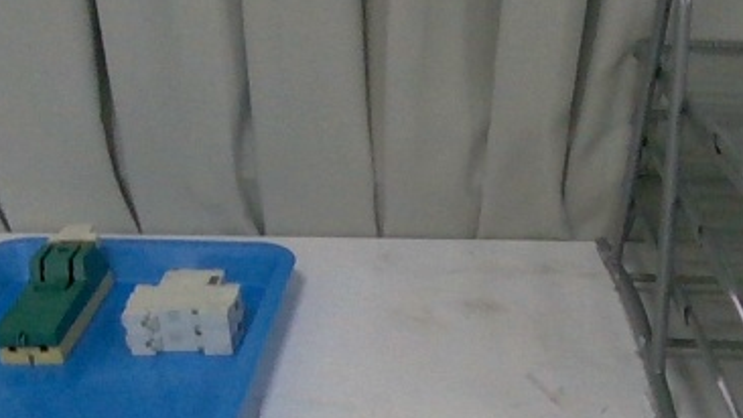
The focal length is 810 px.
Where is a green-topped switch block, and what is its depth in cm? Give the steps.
Location: (55, 299)
Edges: (25, 288), (89, 323)
Apparent span = √((89 − 25)² + (323 − 288)²) = 73 px
Actual span ≈ 5.4 cm
Distance = focal length × actual span ÷ apparent span = 810 × 5.4 ÷ 73 = 59.9 cm
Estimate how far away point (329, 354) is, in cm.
60.2
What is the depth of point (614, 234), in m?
0.75
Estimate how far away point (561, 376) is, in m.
0.58
